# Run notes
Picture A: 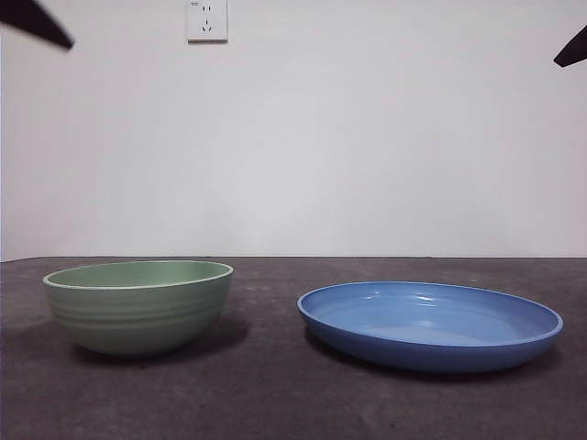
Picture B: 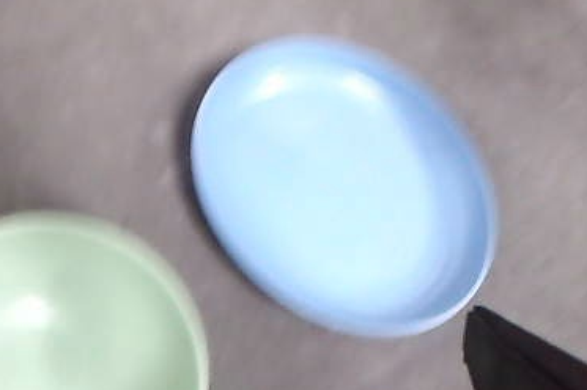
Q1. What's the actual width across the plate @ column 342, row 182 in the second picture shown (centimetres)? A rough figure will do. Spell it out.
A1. twenty centimetres

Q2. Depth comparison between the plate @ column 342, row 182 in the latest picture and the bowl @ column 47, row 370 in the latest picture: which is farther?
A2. the plate

